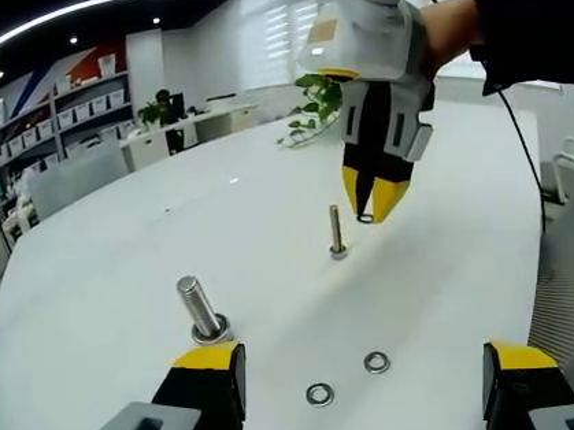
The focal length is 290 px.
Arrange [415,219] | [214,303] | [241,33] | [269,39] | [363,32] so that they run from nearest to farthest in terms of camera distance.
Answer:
[363,32], [214,303], [415,219], [269,39], [241,33]

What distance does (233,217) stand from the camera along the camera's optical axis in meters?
0.462

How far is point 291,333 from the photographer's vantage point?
22.9cm

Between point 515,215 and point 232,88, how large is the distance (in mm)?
4898

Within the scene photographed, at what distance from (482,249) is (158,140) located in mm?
3082

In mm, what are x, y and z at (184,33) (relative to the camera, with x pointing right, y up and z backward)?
(-2396, 3718, -4976)

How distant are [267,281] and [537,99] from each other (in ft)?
7.736

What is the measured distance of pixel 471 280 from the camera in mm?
232

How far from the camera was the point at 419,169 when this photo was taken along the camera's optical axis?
52.1cm

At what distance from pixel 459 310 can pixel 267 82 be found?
4176 millimetres

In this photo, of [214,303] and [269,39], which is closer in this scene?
[214,303]

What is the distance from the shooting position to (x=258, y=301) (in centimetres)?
27.3

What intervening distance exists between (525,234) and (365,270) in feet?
0.704

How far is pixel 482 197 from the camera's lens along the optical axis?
373mm

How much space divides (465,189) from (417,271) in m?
0.237

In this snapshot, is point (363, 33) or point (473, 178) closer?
point (363, 33)

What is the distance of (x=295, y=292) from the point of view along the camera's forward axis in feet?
0.904

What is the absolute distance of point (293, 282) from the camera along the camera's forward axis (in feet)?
0.951

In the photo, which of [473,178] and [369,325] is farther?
[473,178]

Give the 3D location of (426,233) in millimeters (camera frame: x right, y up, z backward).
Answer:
(167, -22, -319)

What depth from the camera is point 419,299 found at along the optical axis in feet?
0.753

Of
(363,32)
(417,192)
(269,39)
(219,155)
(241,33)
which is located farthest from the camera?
(241,33)

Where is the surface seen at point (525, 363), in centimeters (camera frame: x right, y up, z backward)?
(7.8, -5.3, -6.4)
